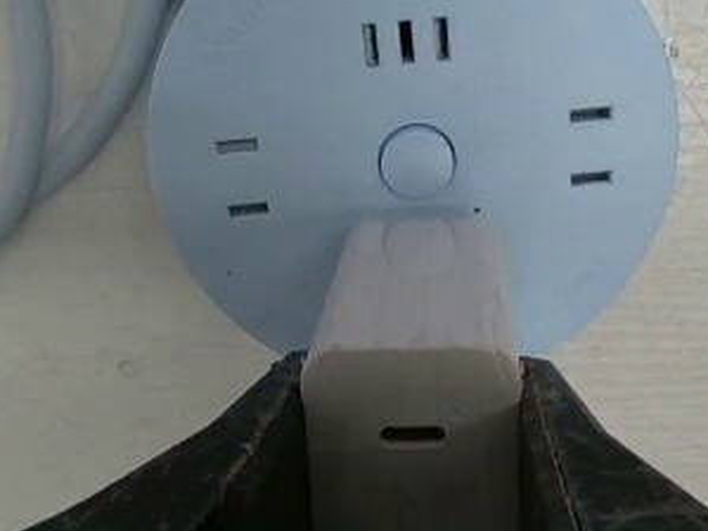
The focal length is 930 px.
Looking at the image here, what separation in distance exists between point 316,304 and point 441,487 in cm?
6.7

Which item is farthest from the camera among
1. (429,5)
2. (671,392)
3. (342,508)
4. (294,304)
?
(671,392)

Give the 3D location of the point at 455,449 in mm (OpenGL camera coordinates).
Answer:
(14, -25, -124)

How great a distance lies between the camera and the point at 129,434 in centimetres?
24.0

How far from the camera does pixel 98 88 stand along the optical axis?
0.654 ft

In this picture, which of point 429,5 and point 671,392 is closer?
point 429,5

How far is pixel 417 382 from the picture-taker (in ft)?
0.397

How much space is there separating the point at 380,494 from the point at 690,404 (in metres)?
0.134

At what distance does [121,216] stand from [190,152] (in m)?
0.045

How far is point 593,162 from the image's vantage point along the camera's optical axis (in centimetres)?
17.4

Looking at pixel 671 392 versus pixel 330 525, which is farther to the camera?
pixel 671 392

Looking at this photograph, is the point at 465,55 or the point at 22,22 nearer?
the point at 465,55

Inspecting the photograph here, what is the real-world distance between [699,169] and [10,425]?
17.8 centimetres

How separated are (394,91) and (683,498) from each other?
10.2 centimetres

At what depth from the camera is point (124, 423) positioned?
0.782 ft

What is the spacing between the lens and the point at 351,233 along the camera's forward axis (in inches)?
6.63

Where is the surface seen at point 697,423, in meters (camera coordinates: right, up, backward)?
(0.090, -0.041, -0.234)

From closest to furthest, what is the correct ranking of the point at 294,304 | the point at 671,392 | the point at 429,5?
the point at 429,5
the point at 294,304
the point at 671,392

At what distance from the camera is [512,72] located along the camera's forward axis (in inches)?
6.57

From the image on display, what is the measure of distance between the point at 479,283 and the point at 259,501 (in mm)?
54

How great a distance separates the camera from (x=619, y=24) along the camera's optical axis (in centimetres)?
16.3

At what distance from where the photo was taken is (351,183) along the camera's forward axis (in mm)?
177

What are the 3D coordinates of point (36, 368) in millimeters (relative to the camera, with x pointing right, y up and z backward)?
(-75, -25, -232)
